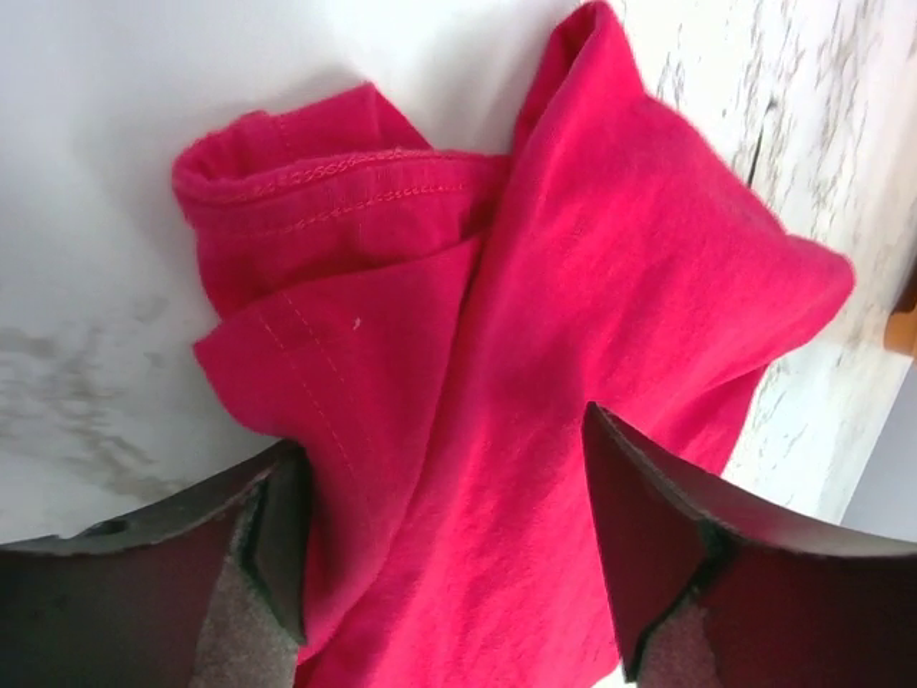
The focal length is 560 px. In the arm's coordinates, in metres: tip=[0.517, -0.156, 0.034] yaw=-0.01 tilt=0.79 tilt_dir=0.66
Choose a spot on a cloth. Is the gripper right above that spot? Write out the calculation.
Cloth: at (427, 307)
Where the gripper would land: (460, 416)
Error right in the picture ≈ -0.014 m
Error up in the picture ≈ 0.036 m
Picture right, in the arm's axes = (cos(yaw), sin(yaw)) = (cos(-0.01), sin(-0.01)) = (1.000, -0.010)
Picture up, in the arm's axes = (-sin(yaw), cos(yaw)) = (0.010, 1.000)
Move = error right · picture right + error up · picture up = -0.014 · (1.000, -0.010) + 0.036 · (0.010, 1.000) = (-0.014, 0.036) m
Goal = tip + move = (0.517, -0.156) + (-0.014, 0.036) = (0.503, -0.120) m
Distance to move = √((-0.014)² + 0.036²) = 0.039 m
Lined up (within 0.02 m)? 0.039 ≥ 0.02, so no
